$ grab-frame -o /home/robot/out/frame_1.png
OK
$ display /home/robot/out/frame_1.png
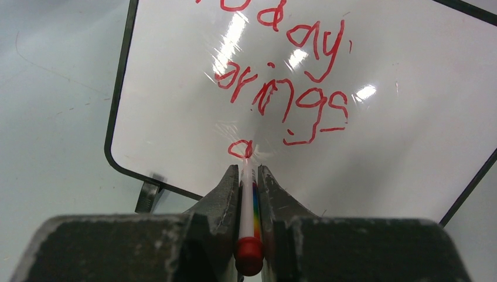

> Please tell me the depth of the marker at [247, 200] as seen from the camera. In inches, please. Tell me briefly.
About 4.1 in.
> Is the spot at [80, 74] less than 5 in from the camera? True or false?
false
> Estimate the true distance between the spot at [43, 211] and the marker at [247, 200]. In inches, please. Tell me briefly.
Roughly 8.2 in.
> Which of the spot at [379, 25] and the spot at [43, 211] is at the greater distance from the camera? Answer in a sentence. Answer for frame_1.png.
The more distant is the spot at [43, 211].
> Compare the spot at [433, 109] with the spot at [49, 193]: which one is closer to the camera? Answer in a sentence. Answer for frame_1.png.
That would be the spot at [433, 109].
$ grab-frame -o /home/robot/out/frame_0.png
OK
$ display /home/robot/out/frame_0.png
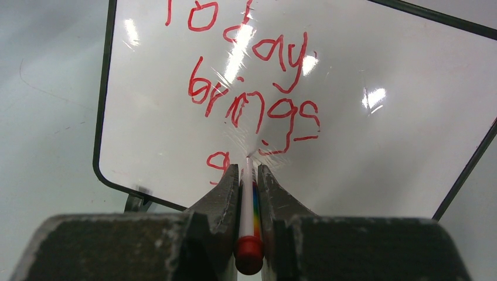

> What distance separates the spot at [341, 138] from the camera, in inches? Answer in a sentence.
I'd say 7.7 in.
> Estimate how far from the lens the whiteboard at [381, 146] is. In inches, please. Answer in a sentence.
It's roughly 7.6 in from the lens.
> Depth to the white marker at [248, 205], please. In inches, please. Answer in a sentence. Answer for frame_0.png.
Its depth is about 3.9 in.
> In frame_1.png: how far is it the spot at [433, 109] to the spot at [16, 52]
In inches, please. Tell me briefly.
16.2 in
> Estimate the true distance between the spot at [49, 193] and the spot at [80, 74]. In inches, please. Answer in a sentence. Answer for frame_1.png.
I get 5.3 in.
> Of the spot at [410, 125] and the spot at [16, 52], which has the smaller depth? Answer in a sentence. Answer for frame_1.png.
The closer one is the spot at [410, 125].
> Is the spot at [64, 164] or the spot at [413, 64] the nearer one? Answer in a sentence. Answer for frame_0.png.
I'd say the spot at [413, 64].
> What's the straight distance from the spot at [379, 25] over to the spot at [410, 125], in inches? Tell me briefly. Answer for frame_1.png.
About 3.1 in.
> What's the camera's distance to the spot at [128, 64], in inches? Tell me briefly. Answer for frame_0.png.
About 7.7 in from the camera.
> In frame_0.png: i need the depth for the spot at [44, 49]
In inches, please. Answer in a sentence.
I'd say 12.8 in.
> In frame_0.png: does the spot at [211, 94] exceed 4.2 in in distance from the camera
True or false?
true
